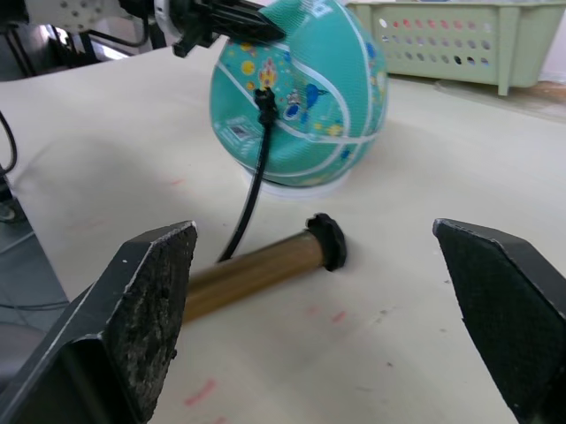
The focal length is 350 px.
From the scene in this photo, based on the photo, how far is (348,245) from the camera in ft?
0.966

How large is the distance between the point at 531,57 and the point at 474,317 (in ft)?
1.678

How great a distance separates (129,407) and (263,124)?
10.31 inches

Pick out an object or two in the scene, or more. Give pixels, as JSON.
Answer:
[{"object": "white ring", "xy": [307, 192]}]

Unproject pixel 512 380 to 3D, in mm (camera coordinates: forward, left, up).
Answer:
(69, -46, -35)

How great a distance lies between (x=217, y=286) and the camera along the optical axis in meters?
0.229

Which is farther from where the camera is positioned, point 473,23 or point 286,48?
point 473,23

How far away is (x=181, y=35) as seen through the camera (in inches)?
12.76

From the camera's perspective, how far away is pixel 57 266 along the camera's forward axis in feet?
0.938

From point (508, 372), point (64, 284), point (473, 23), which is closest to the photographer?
point (508, 372)

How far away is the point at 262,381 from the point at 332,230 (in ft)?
0.370

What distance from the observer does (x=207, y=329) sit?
24.0 cm

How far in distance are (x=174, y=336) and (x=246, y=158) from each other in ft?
0.764

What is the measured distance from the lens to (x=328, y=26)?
273mm

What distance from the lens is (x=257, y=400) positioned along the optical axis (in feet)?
0.667

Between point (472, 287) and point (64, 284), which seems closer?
point (472, 287)

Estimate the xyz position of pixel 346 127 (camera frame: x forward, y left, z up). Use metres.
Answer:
(0.275, -0.048, 0.064)

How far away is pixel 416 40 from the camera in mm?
517
